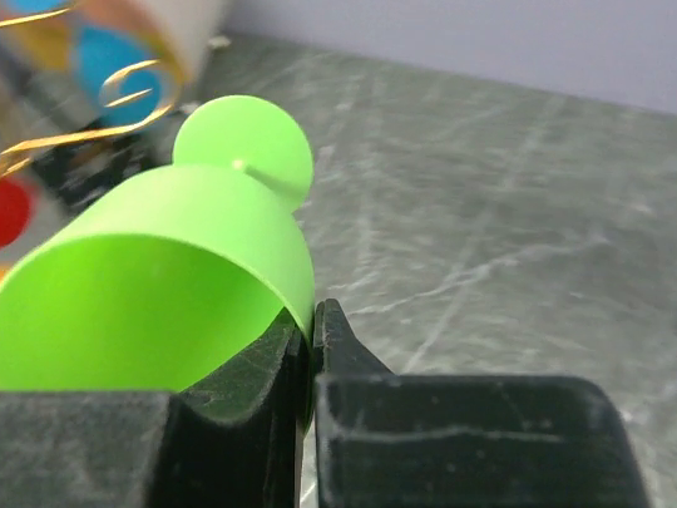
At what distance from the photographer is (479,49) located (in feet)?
2.074

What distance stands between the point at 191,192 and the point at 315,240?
48.2cm

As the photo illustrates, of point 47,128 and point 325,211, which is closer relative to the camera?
point 325,211

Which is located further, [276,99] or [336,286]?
[276,99]

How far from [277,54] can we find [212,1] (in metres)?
0.126

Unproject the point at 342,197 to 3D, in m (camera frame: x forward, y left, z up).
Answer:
(0.628, -0.005, 0.072)

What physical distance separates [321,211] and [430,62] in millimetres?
266

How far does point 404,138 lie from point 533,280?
0.243 metres

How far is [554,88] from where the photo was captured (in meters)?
0.651

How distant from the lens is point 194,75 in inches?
24.36

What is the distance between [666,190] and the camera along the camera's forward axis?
585mm

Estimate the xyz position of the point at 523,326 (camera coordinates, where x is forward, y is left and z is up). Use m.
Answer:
(0.546, -0.204, -0.080)

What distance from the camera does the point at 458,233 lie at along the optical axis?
1.947 feet

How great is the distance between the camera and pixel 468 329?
551 mm

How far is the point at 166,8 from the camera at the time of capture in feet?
1.747

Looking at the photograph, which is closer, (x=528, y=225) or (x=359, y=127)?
(x=528, y=225)

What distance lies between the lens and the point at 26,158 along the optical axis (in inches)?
14.17
